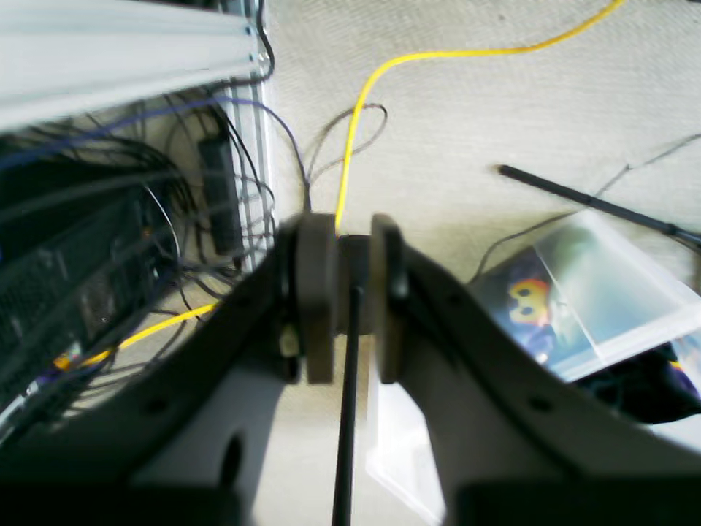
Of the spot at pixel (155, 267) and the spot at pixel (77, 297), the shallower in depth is the spot at pixel (77, 297).
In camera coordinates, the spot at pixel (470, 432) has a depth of 6.8 centimeters.
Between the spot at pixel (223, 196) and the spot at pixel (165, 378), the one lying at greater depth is the spot at pixel (223, 196).
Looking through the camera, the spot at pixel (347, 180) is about 67.4 centimeters away.
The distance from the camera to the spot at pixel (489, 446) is 6.2 centimeters.
